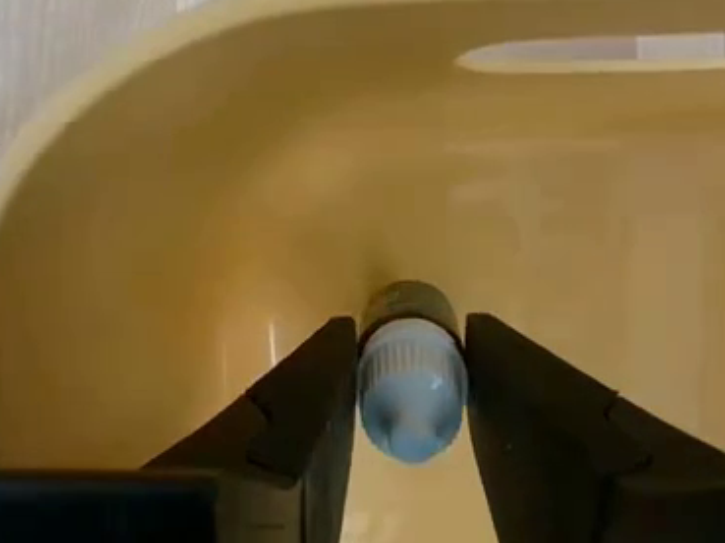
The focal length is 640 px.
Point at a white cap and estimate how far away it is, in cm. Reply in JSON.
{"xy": [411, 374], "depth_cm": 9.0}
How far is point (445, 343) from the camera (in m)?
0.098
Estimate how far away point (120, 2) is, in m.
0.128
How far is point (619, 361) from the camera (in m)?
0.136
